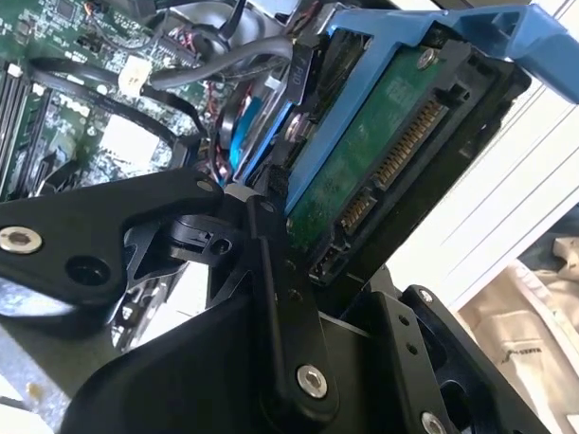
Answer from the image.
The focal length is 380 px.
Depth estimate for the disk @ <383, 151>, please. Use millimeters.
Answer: 99
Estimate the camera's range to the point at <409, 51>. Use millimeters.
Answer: 103
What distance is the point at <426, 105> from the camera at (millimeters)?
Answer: 90
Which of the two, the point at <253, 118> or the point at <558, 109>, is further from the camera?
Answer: point at <558, 109>
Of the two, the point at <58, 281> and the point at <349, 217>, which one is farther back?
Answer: point at <349, 217>
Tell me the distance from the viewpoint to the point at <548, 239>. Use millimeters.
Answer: 778
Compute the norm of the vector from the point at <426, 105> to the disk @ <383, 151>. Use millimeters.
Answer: 15
